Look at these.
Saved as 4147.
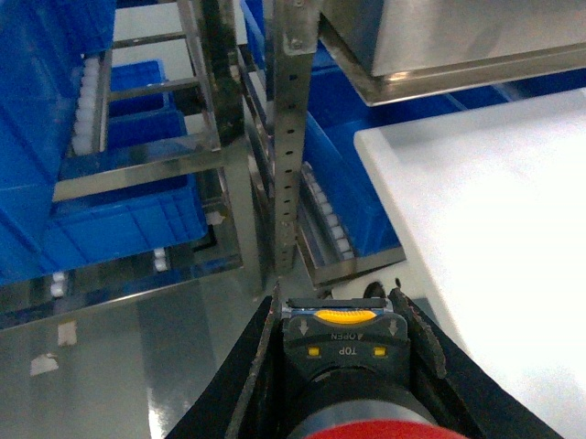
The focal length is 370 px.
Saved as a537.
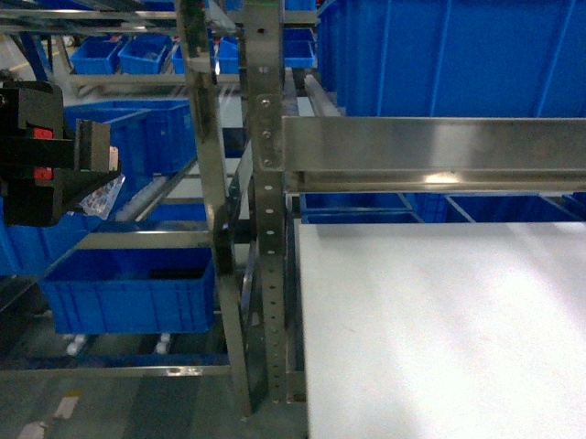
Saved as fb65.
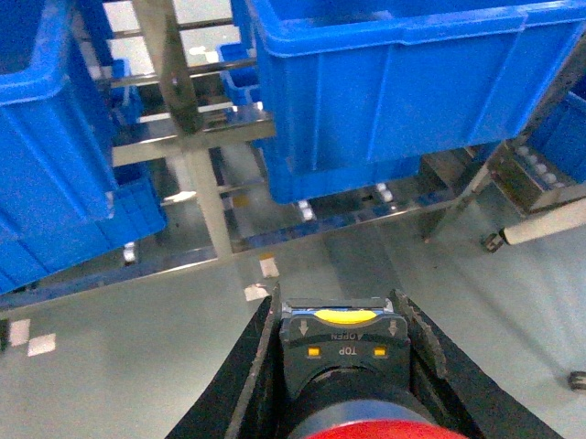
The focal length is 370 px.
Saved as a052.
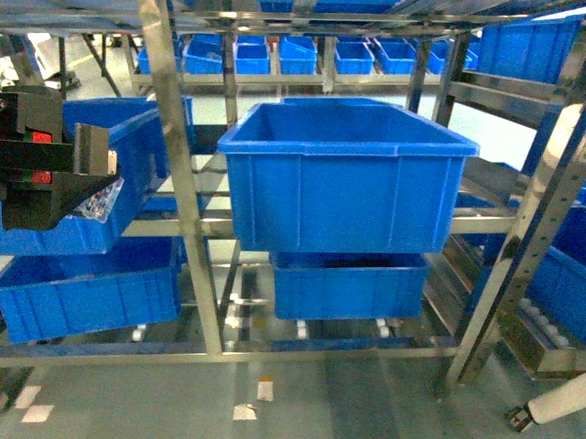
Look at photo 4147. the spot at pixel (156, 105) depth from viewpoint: 41.1 in
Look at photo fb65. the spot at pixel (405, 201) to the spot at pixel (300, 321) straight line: 36.5 in
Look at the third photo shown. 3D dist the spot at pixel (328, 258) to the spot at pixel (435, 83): 32.6 in
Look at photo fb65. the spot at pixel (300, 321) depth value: 3.4 in
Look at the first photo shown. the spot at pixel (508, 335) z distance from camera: 12.8 in
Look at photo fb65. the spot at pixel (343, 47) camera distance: 12.4 in
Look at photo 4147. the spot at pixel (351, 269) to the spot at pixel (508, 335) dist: 18.8 in
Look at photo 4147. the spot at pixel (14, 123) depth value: 14.3 in
